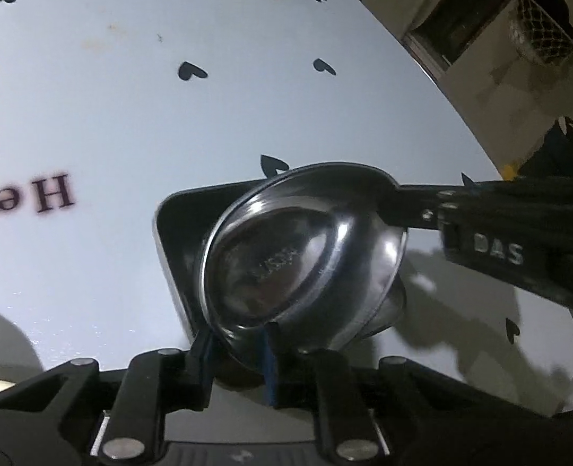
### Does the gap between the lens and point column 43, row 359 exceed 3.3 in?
Yes.

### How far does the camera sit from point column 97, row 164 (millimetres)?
Roughly 240 mm.

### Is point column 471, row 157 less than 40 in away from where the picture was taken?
Yes.

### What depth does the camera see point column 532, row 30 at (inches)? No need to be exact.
Roughly 51 in.

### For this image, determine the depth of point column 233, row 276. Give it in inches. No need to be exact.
Roughly 8 in.

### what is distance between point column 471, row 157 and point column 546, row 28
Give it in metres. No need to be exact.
Roughly 1.38 m.

